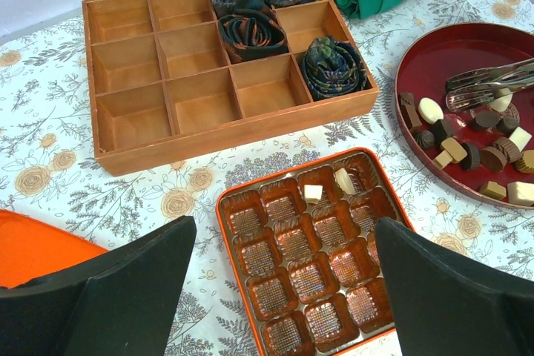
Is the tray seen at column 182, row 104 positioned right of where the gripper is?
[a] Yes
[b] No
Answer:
b
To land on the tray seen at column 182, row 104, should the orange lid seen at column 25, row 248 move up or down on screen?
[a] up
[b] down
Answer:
a
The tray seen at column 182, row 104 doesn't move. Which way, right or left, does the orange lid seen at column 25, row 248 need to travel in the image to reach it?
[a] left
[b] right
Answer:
b
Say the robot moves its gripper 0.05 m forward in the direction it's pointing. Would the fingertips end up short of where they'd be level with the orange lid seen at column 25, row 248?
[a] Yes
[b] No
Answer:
a
